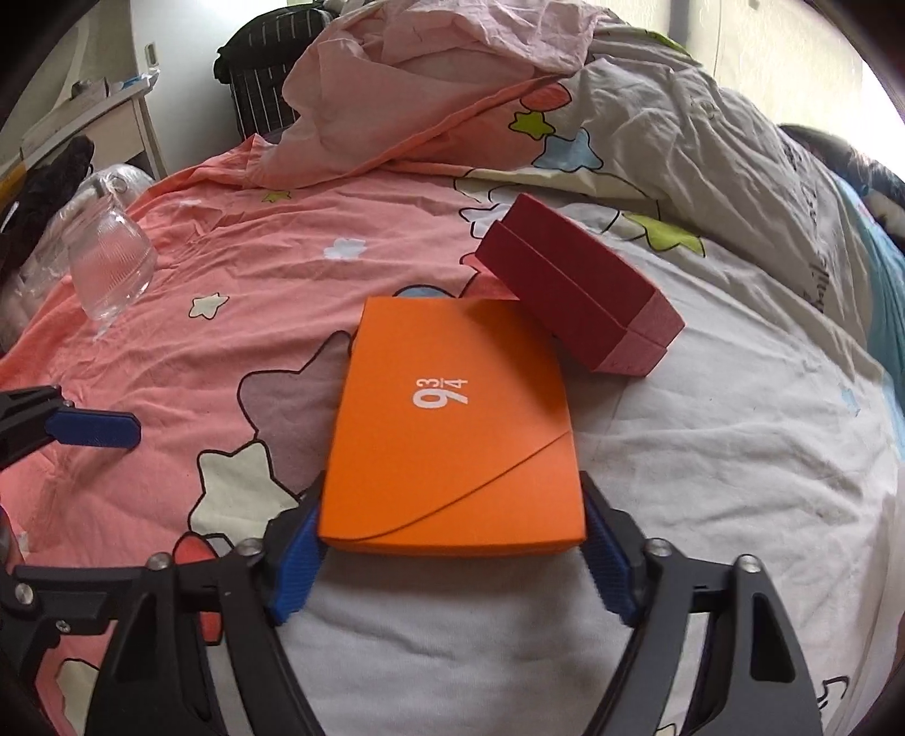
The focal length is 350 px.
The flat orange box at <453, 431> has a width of 3.0 inches.
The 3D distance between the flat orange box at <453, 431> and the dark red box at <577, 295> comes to 2.3 inches.
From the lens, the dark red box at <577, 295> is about 4.1 inches away.
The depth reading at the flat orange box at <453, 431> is 4.1 inches.
